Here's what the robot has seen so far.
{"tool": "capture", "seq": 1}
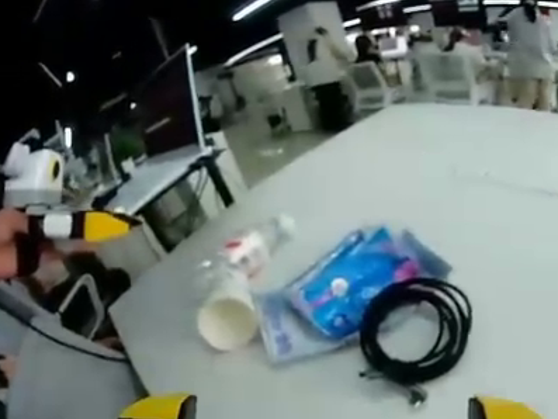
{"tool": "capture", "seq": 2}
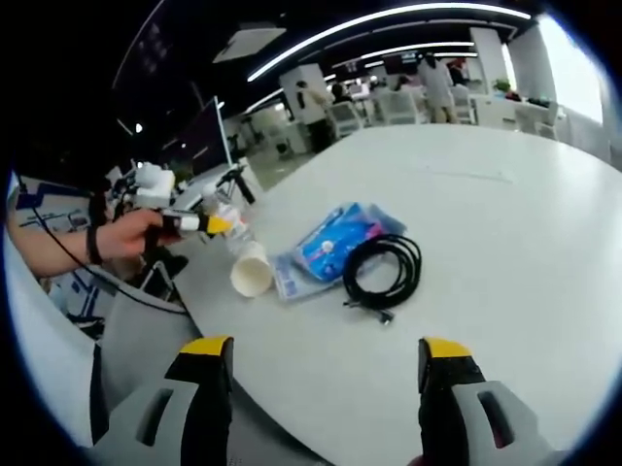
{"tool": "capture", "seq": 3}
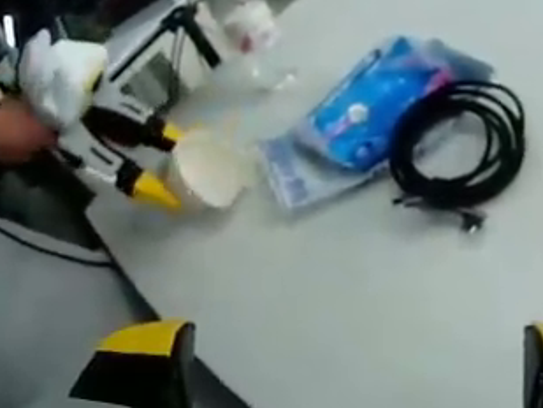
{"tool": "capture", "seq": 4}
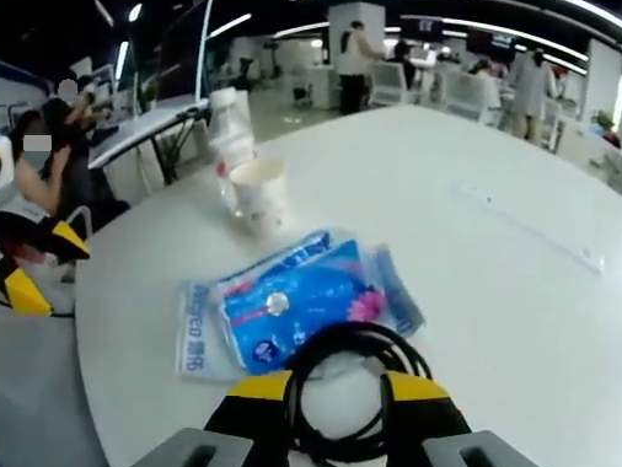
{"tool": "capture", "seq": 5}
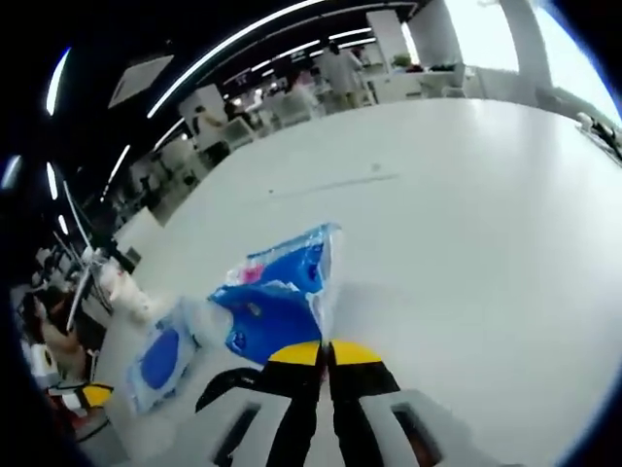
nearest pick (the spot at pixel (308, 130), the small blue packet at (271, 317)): the small blue packet at (271, 317)
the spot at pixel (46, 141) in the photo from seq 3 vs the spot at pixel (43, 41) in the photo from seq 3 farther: the spot at pixel (46, 141) in the photo from seq 3
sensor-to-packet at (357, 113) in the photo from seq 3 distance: 30 cm
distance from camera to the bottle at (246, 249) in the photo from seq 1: 41 cm
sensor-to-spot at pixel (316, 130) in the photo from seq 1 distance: 393 cm
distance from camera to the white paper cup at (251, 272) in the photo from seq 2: 31 cm
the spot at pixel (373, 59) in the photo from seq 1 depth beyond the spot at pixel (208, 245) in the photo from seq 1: 213 cm
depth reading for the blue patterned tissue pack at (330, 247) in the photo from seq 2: 31 cm
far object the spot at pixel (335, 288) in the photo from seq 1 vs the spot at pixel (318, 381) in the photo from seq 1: the spot at pixel (335, 288) in the photo from seq 1
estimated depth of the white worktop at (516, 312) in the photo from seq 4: 19 cm
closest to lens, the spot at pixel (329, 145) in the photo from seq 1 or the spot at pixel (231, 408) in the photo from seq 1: the spot at pixel (231, 408) in the photo from seq 1
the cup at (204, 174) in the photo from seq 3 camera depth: 33 cm
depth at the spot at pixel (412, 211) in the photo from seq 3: 24 cm
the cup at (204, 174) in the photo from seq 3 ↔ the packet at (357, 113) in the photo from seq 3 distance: 15 cm
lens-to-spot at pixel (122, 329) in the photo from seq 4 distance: 23 cm
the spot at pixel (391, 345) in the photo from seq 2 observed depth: 19 cm
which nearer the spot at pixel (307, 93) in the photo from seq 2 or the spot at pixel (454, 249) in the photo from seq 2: the spot at pixel (454, 249) in the photo from seq 2
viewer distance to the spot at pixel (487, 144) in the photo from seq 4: 57 cm
